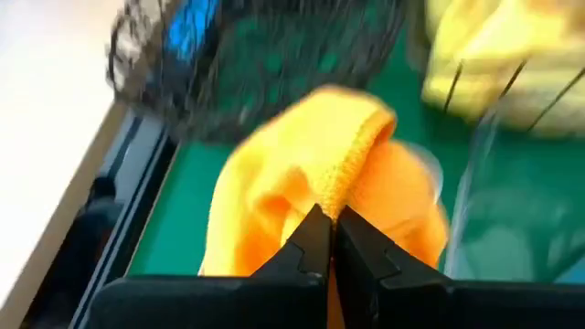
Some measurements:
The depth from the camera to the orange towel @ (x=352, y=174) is 98 millimetres.
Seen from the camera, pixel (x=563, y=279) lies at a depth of 199 millimetres.
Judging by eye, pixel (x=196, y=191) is 324 millimetres from the camera.
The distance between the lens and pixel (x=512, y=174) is 239 millimetres.
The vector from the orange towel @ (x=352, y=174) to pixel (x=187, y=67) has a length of 355 millimetres.
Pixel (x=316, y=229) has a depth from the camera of 82 millimetres.
